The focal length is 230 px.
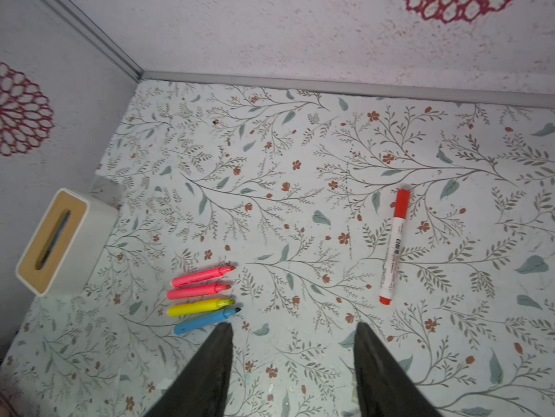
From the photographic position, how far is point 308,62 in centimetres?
42.7

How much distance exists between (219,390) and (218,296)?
1.067 ft

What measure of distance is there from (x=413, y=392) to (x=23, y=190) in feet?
2.572

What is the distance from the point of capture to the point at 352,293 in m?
0.317

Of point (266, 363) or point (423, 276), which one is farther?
point (266, 363)

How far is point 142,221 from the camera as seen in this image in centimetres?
49.8

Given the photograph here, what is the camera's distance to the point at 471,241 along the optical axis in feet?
0.915

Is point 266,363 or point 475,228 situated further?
point 266,363

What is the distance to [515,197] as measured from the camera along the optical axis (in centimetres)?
27.3

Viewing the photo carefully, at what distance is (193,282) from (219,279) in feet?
0.151

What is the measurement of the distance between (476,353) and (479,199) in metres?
0.173

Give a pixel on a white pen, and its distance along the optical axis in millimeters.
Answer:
[394, 248], 299 millimeters

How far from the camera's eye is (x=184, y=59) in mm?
556

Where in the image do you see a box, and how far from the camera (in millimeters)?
(56, 242), 484 millimeters

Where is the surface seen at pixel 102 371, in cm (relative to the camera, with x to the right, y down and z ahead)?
(-30.6, 26.8, 43.8)

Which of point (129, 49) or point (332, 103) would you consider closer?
point (332, 103)

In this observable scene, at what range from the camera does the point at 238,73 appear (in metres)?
0.527

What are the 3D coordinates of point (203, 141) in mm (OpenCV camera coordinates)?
(-153, -132, 494)

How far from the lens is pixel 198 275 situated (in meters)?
0.400
